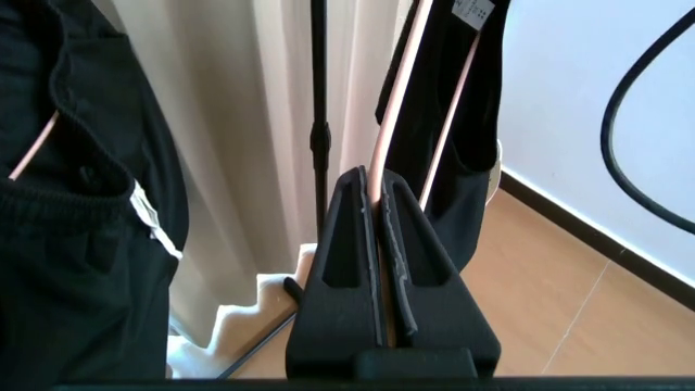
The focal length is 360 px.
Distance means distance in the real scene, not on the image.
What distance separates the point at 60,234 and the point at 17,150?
0.090 metres

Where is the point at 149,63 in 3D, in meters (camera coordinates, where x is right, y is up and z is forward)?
(-0.287, 0.195, 0.517)

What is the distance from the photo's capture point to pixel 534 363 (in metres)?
1.128

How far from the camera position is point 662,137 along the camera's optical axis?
1038 mm

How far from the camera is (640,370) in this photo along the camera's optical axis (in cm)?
111.6

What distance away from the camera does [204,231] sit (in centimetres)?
85.0

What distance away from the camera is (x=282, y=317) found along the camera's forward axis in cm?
120.5

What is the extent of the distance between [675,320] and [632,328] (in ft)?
0.562

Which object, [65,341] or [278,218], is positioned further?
[278,218]

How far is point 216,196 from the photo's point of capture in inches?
32.06

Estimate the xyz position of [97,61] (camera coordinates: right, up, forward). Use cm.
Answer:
(-24.5, 13.3, 34.6)

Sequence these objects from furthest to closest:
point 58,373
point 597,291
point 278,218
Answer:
1. point 597,291
2. point 278,218
3. point 58,373

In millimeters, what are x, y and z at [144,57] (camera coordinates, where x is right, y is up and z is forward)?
(-288, 201, 506)

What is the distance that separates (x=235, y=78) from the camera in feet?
2.045

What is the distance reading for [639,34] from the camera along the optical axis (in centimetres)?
95.6

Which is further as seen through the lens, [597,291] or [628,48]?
[597,291]

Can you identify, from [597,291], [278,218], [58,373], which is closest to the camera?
[58,373]

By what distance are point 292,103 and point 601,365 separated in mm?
1279

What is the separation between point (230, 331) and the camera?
3.834 feet

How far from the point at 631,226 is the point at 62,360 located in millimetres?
1601

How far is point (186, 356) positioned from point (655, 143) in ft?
5.286

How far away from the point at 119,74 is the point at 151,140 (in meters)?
0.094

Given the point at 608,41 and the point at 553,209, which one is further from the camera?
the point at 553,209
